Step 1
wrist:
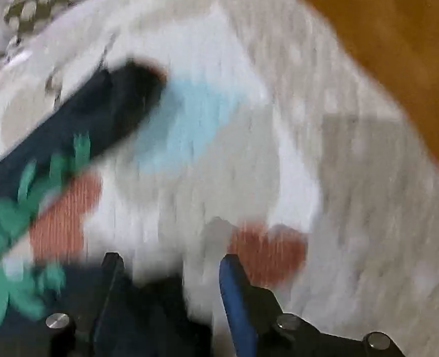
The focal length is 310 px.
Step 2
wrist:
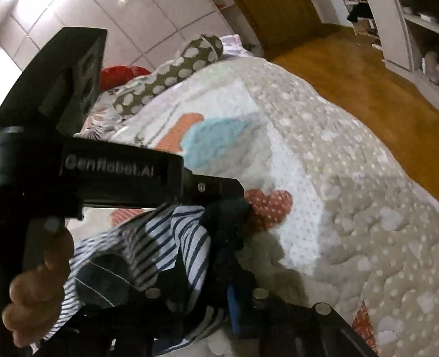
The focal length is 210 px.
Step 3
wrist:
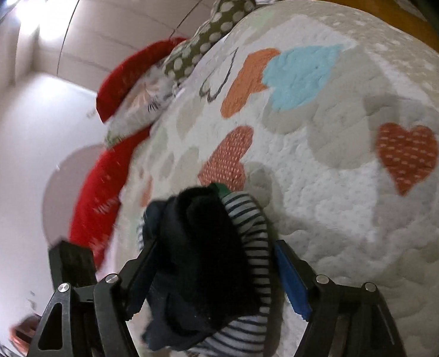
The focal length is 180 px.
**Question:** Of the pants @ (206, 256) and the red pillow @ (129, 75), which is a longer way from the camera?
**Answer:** red pillow

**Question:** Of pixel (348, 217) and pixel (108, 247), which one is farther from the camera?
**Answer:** pixel (108, 247)

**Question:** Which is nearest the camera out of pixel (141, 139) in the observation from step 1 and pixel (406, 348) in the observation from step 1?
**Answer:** pixel (406, 348) in the observation from step 1

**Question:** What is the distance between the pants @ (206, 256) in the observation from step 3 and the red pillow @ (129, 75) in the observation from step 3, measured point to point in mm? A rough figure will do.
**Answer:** 892

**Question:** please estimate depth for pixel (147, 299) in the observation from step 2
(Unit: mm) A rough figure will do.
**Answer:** 71

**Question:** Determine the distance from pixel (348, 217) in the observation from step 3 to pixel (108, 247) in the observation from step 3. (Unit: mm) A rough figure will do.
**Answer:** 1075

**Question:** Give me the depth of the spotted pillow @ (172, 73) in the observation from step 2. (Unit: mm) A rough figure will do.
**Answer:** 572

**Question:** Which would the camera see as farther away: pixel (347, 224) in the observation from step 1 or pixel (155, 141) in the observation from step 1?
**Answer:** pixel (155, 141) in the observation from step 1

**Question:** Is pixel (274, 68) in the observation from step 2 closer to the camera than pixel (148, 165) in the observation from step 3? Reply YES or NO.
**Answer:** YES

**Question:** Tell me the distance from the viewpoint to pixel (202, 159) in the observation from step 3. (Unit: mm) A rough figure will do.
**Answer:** 241

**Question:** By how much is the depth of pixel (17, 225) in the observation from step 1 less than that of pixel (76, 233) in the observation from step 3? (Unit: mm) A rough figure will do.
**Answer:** 499

